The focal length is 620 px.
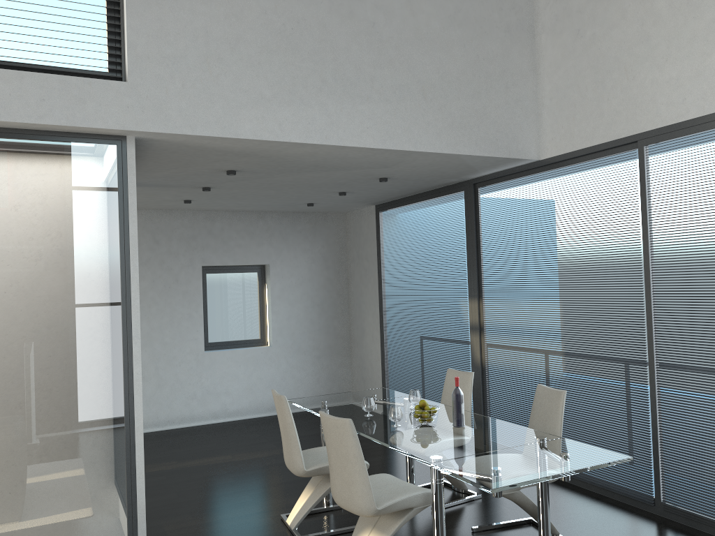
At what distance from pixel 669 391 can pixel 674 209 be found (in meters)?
1.24

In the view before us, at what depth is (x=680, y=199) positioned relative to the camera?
4140 mm

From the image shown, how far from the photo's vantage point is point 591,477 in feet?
16.1

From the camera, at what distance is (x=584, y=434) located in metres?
4.94

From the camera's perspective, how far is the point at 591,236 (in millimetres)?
4857

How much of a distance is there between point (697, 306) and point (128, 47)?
3.99 m

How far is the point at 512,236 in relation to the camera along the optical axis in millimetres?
5650

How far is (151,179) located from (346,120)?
205 centimetres

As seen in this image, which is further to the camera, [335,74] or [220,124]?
[335,74]

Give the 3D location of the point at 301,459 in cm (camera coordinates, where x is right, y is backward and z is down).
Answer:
(-38, -417, 129)

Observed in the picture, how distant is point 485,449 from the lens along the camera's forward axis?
350 centimetres

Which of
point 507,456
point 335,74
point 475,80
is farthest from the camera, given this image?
point 475,80

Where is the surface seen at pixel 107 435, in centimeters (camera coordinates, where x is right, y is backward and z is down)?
(-155, -384, 104)

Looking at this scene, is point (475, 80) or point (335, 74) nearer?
point (335, 74)

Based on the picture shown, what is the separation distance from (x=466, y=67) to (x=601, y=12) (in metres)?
1.06

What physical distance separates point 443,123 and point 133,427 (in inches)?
124

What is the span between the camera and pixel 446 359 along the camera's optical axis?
664cm

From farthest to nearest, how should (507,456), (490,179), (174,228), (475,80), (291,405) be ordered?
(291,405) > (174,228) > (490,179) > (475,80) > (507,456)

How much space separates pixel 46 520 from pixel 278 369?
4664 mm

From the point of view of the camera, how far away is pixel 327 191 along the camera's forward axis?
21.8ft

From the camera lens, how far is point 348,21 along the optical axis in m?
4.52

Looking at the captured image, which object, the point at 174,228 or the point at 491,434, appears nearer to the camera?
the point at 491,434

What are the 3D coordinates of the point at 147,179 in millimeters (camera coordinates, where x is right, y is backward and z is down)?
(-1864, -5502, -791)
